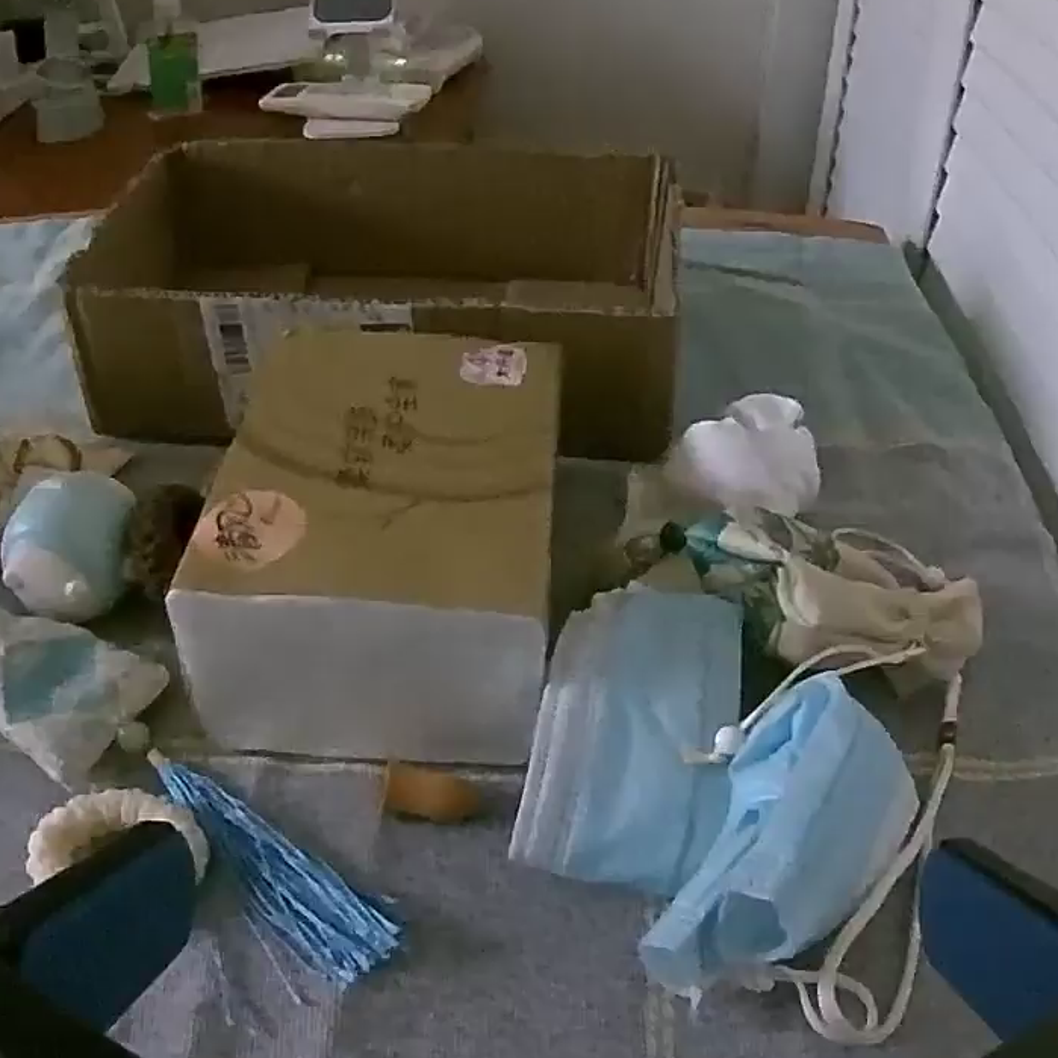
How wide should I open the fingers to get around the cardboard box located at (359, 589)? ~9.2 cm
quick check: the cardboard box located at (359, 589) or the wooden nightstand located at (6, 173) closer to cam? The cardboard box
